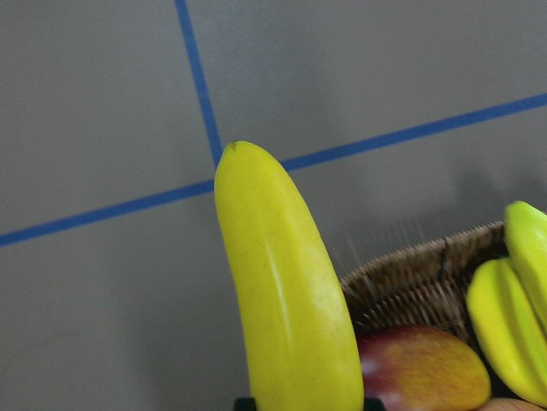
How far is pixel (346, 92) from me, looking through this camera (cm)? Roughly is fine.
35 centimetres

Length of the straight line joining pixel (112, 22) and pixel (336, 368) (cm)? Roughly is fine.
36 centimetres

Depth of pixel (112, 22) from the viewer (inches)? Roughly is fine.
14 inches

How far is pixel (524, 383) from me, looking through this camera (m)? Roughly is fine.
0.25 metres

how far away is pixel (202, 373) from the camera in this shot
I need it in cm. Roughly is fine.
33 centimetres

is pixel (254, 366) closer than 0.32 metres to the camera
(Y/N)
Y

